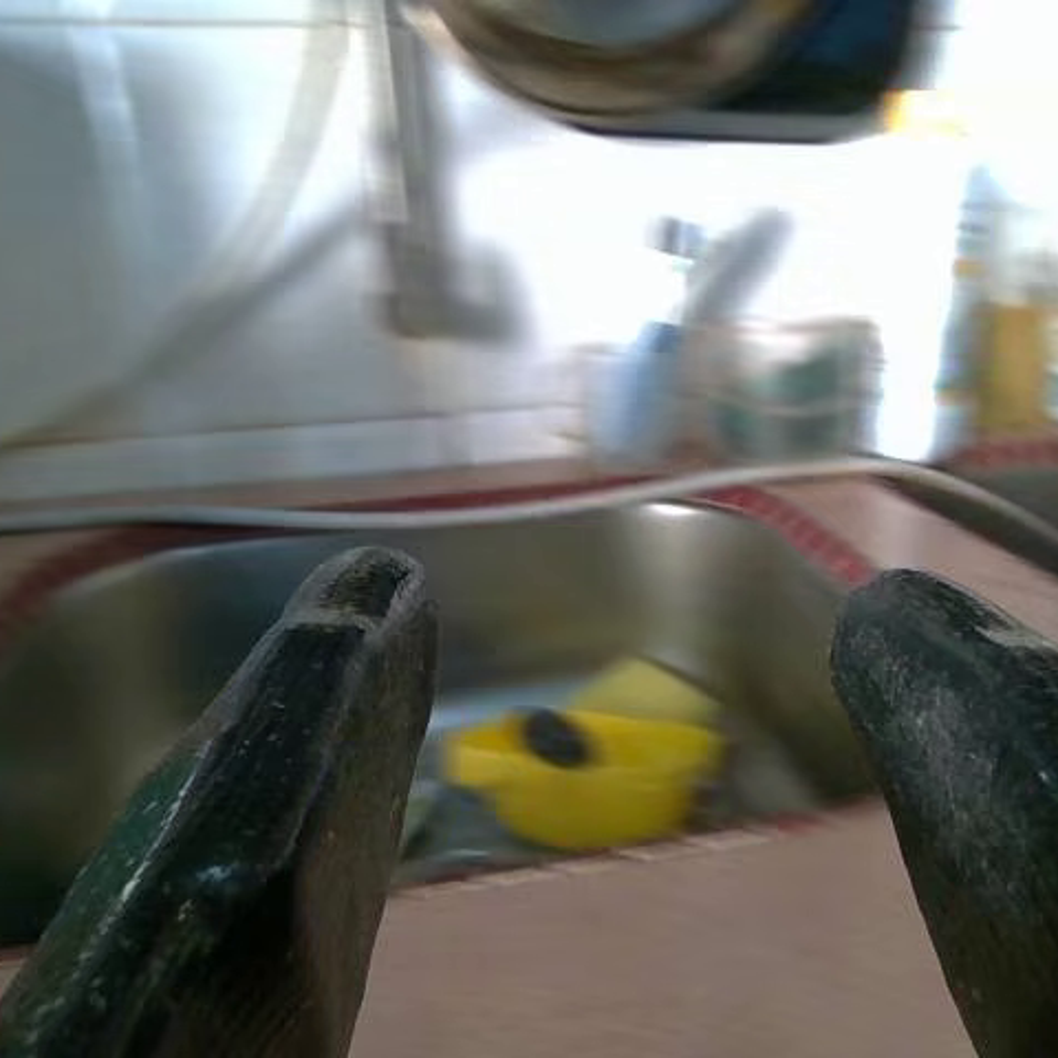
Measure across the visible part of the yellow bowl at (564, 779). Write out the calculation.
Actual size: about 12.3 cm
Endpoints: (446, 766), (691, 793)
Size in the image = sqrt((691 - 446)^2 + (793 - 766)^2) = 246 px
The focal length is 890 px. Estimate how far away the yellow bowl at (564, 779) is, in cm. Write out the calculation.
Distance from the camera = focal length * actual size / size in the image = 890 * 12.3 / 246 = 44.5 cm
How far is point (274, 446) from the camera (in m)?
0.58
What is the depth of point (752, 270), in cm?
62.2
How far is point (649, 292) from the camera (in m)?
0.55
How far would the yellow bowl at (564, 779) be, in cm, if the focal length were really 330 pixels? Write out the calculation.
Distance from the camera = focal length * actual size / size in the image = 330 * 12.3 / 246 = 16.5 cm
